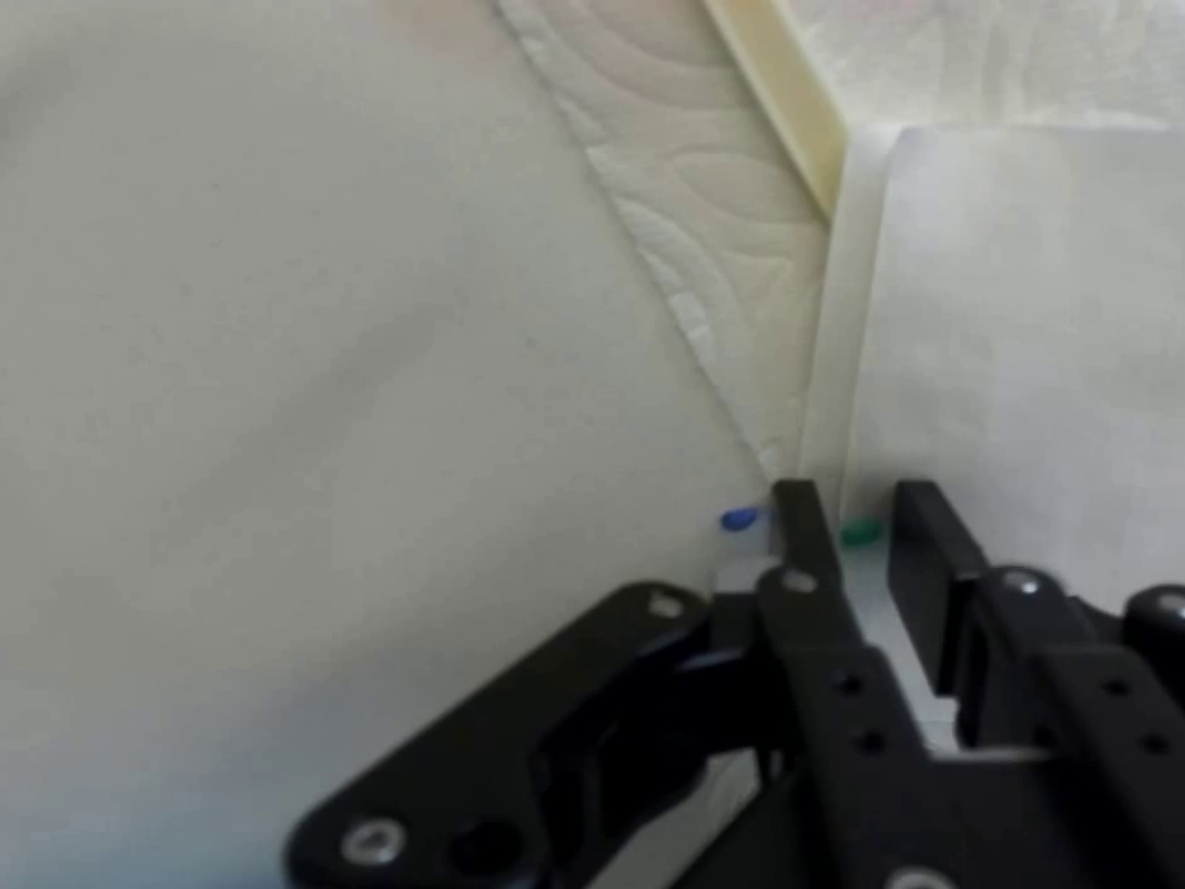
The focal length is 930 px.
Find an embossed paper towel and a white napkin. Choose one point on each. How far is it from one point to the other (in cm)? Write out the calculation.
Embossed paper towel: at (630, 58), depth ≈ 14.1 cm
White napkin: at (1176, 365), depth ≈ 16.4 cm
Offset across the image ≈ 10.5 cm
Depth offset = 16.4 − 14.1 = 2.3 cm
Total distance = √(offset across the image² + depth offset²) = √(10.5² + 2.3²) = 10.7 cm
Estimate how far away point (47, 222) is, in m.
0.151
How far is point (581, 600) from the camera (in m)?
0.187
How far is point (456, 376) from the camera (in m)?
0.164
